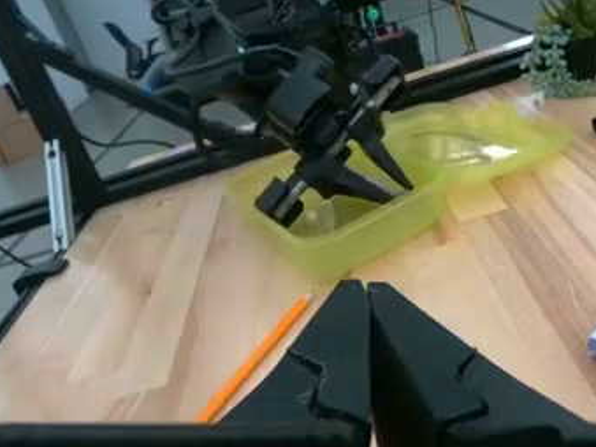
Estimate how far from the lens the spot at [563, 291] is. Reply in plain English. -> The distance from the camera to the spot at [563, 291] comes out to 13.5 inches.
Estimate how far from the lens the spot at [429, 106] is. Reply in plain English. -> The distance from the camera to the spot at [429, 106] comes out to 26.8 inches.
Estimate how far from the lens the spot at [136, 227] is. Reply in plain English. -> The distance from the camera to the spot at [136, 227] comes out to 26.6 inches.
Estimate how far from the lens the spot at [132, 187] is. Reply in plain English. -> The distance from the camera to the spot at [132, 187] comes out to 30.7 inches.
Estimate how far from the lens the spot at [97, 201] is. Reply in plain English. -> The distance from the camera to the spot at [97, 201] comes out to 30.6 inches.
Estimate how far from the lens the spot at [51, 331] is. Reply in plain English. -> The distance from the camera to the spot at [51, 331] comes out to 20.3 inches.
